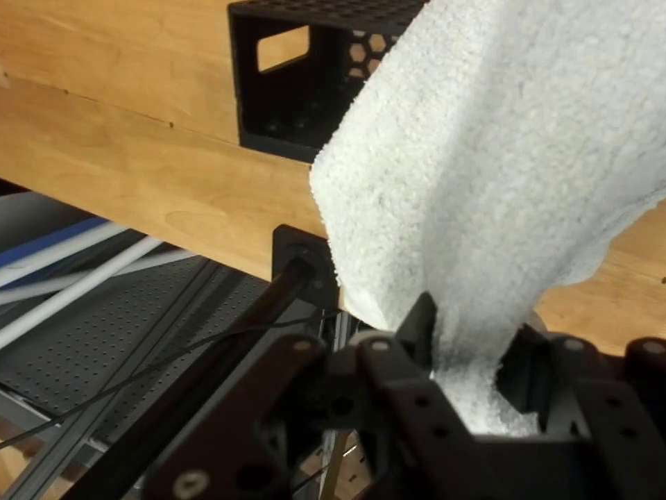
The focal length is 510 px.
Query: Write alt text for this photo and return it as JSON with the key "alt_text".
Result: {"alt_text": "A black gripper holds a fluffy white cloth above a wooden surface, with a black open box at the top and a black pole and metal shelving at the lower left."}
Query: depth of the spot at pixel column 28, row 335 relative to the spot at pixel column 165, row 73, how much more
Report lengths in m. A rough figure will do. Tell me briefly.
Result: Something like 0.65 meters.
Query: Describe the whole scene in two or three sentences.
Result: A black robotic gripper holds a white, fluffy cloth over a light wooden surface. A black open-sided box with hexagonal holes sits on the wood near the top. At the lower left, beyond the edge of the wood, there are a black pole, white tubes and dark perforated metal shelving.
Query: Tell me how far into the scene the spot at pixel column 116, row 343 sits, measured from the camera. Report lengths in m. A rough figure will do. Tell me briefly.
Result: Looks like 1.12 meters.
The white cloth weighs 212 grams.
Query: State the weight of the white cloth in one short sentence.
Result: The white cloth weighs 212 grams.
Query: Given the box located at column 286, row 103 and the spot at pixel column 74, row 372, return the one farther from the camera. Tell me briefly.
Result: The spot at pixel column 74, row 372 is deeper.
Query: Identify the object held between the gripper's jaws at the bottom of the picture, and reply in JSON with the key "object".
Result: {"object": "white towel"}
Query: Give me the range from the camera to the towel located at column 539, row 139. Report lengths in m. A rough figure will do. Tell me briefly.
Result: Approximately 0.13 meters.
